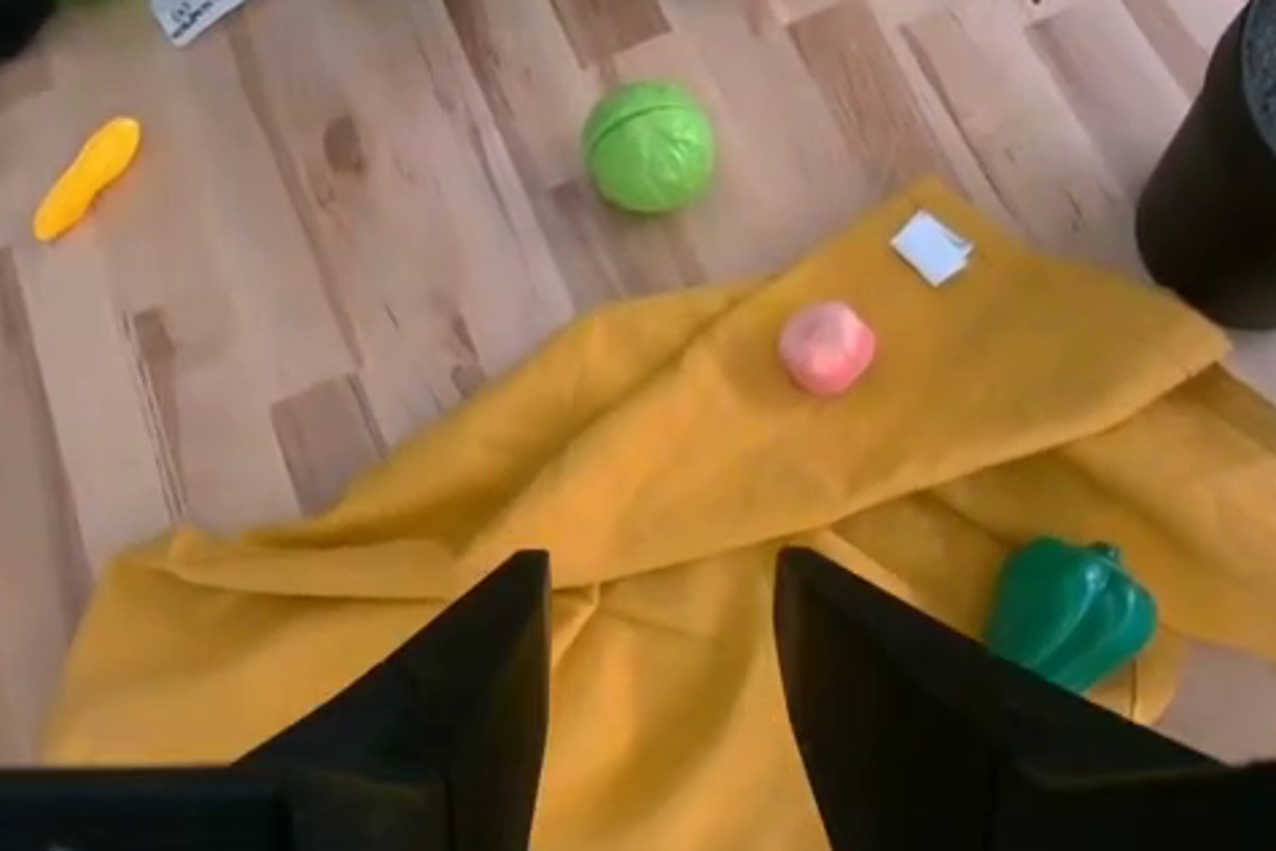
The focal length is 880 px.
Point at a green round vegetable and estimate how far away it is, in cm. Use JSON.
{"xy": [647, 138], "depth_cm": 32.9}
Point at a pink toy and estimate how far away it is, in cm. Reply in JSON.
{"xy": [827, 343], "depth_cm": 30.5}
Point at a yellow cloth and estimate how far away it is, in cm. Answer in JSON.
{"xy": [1043, 418], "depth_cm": 29.9}
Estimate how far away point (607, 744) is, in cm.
30.9
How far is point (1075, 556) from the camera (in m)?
0.285
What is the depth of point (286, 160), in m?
0.383
